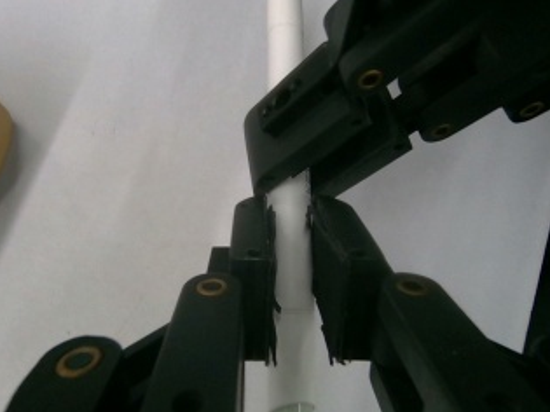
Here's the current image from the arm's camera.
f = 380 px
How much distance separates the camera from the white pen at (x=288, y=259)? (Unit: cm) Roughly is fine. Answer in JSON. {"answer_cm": 9}
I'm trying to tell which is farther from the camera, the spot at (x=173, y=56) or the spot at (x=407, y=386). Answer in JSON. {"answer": "spot at (x=173, y=56)"}
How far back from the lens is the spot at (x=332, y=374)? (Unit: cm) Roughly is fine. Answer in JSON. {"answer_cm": 16}
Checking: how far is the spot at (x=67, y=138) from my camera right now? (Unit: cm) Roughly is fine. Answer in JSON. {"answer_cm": 16}
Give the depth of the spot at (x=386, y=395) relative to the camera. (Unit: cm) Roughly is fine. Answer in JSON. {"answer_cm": 7}
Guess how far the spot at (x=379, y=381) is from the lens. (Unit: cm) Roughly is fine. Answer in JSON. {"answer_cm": 7}
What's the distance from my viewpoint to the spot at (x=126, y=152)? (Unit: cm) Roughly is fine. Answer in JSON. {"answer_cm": 16}
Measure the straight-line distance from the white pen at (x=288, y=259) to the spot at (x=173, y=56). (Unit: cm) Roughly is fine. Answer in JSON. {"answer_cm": 12}
